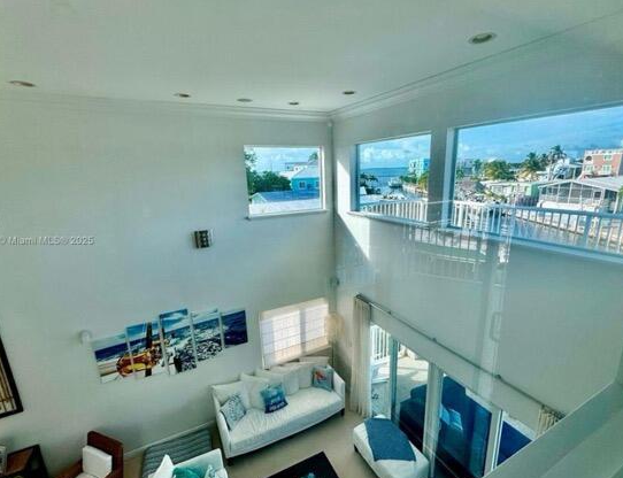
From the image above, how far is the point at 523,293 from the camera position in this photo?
2368 millimetres

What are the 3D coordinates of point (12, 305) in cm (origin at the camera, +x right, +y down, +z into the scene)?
(-314, 70, 309)

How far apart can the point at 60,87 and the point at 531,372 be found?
473 cm

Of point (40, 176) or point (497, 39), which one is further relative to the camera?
point (40, 176)

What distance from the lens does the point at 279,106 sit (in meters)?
3.87

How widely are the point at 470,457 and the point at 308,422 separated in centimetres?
184

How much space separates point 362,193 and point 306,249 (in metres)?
1.21

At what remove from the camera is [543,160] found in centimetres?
220

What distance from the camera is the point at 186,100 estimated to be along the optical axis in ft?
11.1

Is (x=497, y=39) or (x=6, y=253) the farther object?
(x=6, y=253)

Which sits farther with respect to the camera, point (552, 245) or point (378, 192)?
point (378, 192)

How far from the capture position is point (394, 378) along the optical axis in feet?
11.1

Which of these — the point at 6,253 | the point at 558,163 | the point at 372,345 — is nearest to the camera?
the point at 558,163

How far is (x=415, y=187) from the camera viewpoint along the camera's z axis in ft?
11.0

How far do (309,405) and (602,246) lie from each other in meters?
3.43

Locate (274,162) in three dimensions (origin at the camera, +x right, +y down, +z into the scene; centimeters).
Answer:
(-55, -110, 436)

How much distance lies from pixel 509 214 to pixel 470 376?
1545 millimetres

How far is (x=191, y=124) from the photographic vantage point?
370 cm

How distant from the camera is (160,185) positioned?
11.9 ft

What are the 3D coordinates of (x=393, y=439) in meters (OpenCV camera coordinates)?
(0.78, 1.91, 2.82)

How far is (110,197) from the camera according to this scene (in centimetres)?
339

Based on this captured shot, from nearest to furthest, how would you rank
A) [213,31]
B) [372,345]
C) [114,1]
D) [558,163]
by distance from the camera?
[114,1], [213,31], [558,163], [372,345]

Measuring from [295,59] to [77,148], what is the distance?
2.58m
